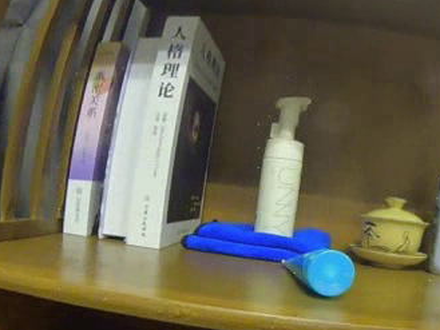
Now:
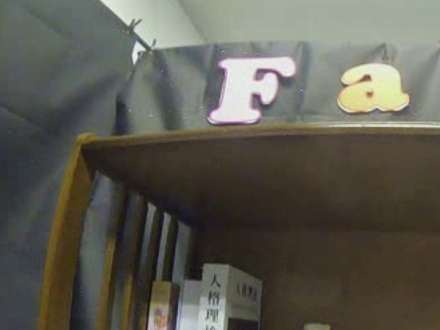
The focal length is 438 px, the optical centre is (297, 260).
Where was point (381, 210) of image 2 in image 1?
out of view
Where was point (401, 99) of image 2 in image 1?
out of view
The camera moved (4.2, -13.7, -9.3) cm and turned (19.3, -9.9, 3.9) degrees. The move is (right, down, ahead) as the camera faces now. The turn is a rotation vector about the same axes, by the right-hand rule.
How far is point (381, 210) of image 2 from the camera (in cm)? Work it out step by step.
Same point in image 1: out of view, so can't triangulate
Depth by eye: about 58.2 cm
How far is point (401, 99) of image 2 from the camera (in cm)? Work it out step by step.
Same point in image 1: out of view, so can't triangulate
Depth by eye: about 128.7 cm
